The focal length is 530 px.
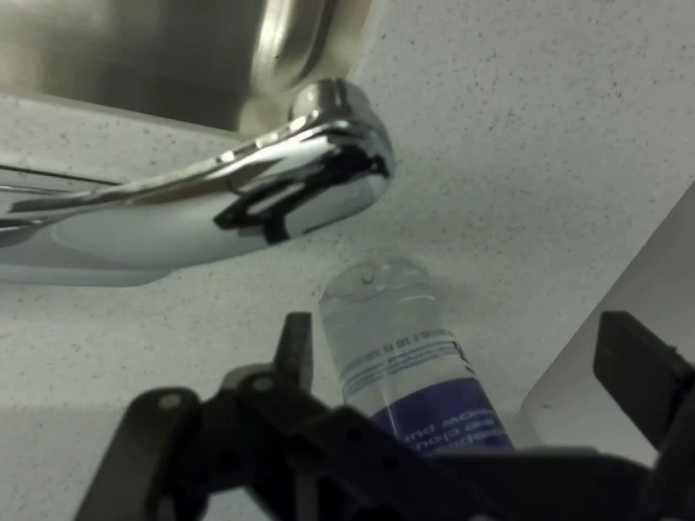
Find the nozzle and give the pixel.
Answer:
(210, 210)

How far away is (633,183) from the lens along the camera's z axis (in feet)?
1.121

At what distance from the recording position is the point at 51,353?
0.322 meters

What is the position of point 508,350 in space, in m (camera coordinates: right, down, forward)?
(0.130, 0.073, 0.429)

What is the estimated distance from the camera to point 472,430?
0.875ft

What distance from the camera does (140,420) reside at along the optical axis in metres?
0.102

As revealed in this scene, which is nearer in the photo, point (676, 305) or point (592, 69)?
point (592, 69)

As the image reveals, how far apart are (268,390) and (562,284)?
0.329 metres

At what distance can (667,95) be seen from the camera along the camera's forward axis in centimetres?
30.5

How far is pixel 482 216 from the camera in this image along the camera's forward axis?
0.331m

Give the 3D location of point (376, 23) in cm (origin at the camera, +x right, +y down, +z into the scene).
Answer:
(1.3, -10.9, 24.3)

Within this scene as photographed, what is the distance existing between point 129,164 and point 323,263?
12.4 cm

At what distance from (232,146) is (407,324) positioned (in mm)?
144

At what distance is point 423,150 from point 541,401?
1.130 feet

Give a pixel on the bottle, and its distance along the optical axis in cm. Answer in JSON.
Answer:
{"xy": [382, 318], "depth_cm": 32.3}

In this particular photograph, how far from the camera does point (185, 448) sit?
3.87 inches

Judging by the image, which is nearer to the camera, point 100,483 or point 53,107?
point 100,483

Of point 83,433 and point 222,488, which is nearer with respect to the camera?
point 222,488

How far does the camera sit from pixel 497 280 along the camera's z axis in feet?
1.222
